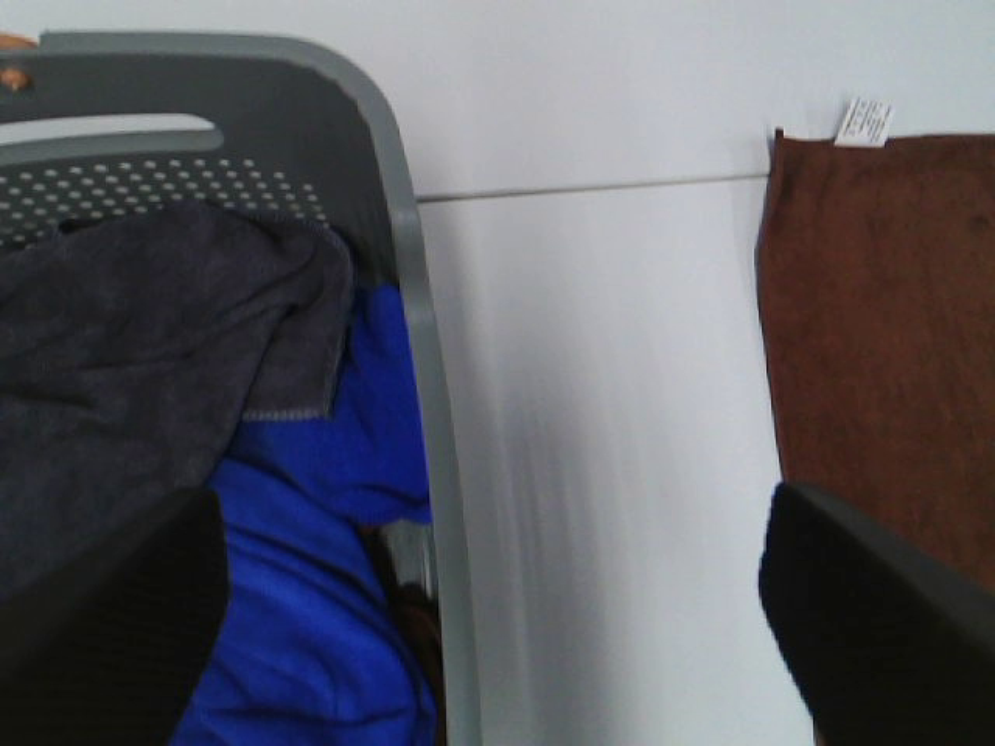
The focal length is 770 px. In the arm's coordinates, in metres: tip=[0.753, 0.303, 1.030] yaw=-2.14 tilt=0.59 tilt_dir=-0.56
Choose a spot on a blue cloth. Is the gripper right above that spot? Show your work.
Blue cloth: pixel (313, 667)
Going straight down, the gripper lands at: (485, 521)
Offset right in the picture ≈ -0.074 m
Offset up in the picture ≈ -0.062 m
Picture right, in the arm's axes = (cos(yaw), sin(yaw)) = (cos(-2.14), sin(-2.14)) = (-0.539, -0.842)
Picture up, in the arm's axes = (-sin(yaw), cos(yaw)) = (0.842, -0.539)
Move = offset right * picture right + offset up * picture up = -0.074 * (-0.539, -0.842) + (-0.062) * (0.842, -0.539) = (-0.012, 0.096) m
New position = tip + move = (0.753, 0.303) + (-0.012, 0.096) = (0.741, 0.399) m
Distance to move = sqrt((-0.012)^2 + 0.096^2) = 0.097 m
Lined up (within 0.02 m)? 0.097 >= 0.02, so no
